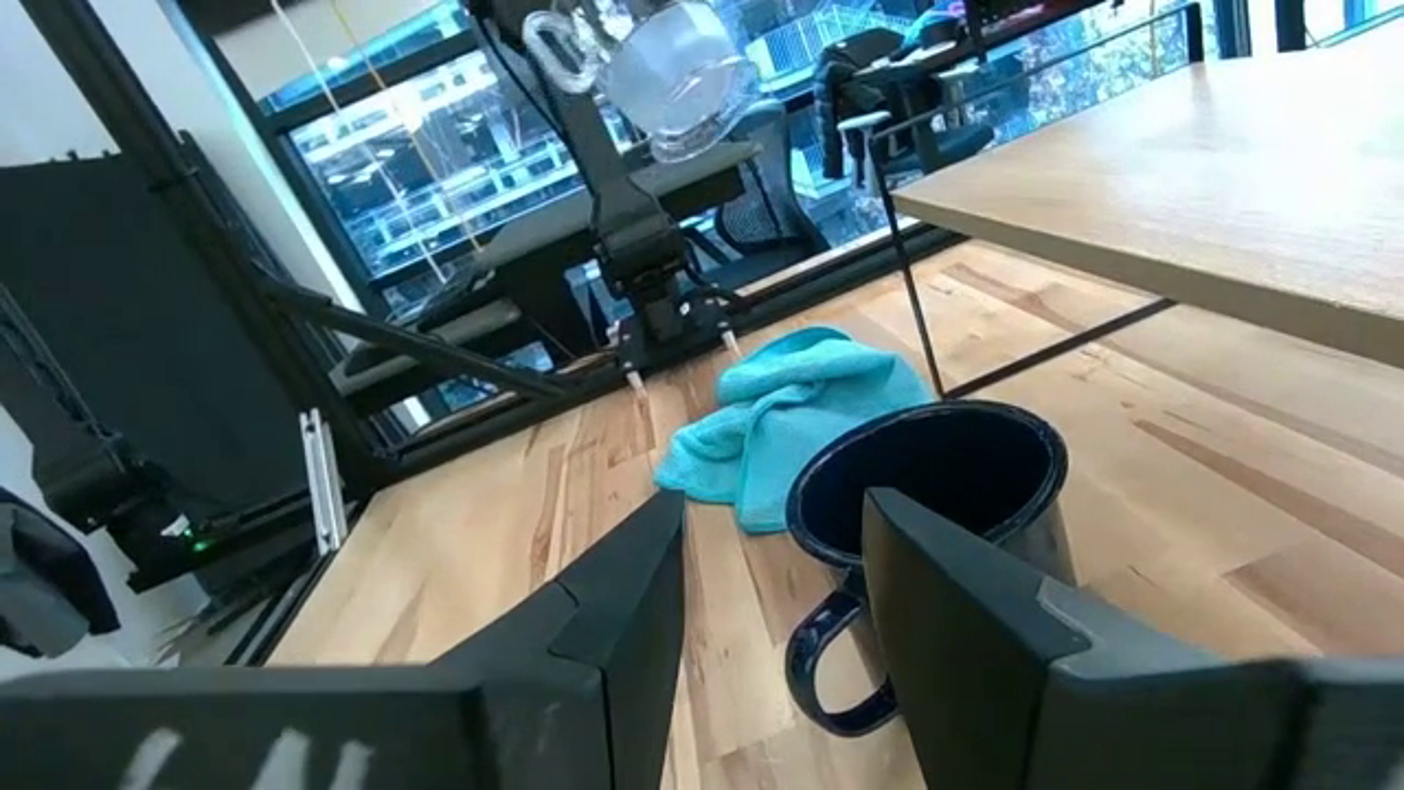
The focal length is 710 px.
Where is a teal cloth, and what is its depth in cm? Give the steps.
Pixel: (817, 382)
Endpoints: (698, 499), (871, 346)
Apparent size = √((871 − 698)² + (499 − 346)²) = 231 px
Actual size ≈ 16.4 cm
Distance from the camera = focal length × actual size ÷ apparent size = 710 × 16.4 ÷ 231 = 50.4 cm
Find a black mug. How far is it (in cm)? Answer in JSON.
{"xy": [968, 453], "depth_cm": 29.8}
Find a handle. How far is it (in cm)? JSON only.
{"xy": [869, 714], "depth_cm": 26.1}
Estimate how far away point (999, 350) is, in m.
0.523
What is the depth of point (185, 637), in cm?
280.3
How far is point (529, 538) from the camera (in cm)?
54.1
